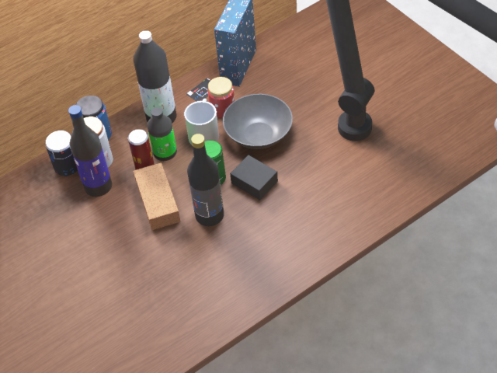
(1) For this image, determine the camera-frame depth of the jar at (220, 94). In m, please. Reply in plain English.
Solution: 2.5 m from the camera.
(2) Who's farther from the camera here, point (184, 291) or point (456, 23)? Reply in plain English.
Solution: Point (456, 23), it's more distant.
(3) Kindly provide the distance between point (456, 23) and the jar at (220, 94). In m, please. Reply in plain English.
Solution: Approximately 1.7 m.
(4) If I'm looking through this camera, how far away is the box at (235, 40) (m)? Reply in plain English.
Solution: About 2.5 m from the camera.
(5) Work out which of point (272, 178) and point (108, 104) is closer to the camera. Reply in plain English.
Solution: That's point (272, 178).
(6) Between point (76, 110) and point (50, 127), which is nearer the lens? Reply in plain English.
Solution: Point (76, 110) is closer to the camera.
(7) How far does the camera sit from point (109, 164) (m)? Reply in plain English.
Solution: That's 2.5 m.
